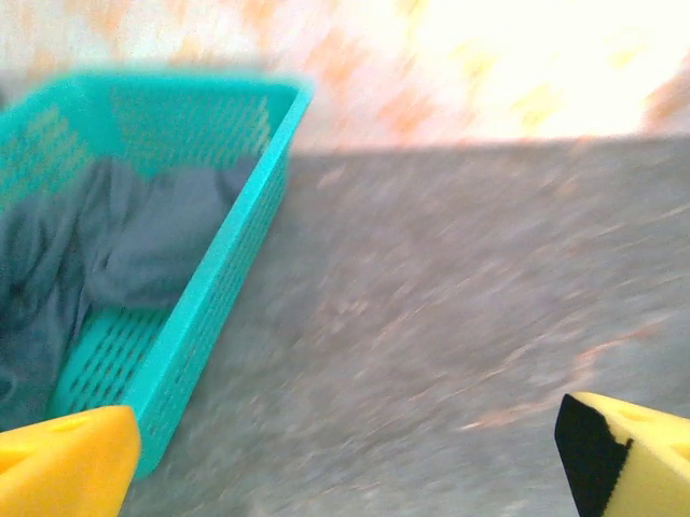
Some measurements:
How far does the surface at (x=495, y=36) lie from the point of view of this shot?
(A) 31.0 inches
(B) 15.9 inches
B
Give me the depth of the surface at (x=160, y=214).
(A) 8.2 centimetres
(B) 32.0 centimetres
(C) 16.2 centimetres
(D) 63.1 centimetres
B
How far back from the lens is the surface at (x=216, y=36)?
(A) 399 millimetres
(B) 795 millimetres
A
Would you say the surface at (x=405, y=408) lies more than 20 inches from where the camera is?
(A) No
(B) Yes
A
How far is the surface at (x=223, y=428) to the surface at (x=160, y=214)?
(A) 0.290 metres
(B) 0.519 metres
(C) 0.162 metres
C
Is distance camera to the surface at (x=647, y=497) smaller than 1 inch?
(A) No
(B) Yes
A
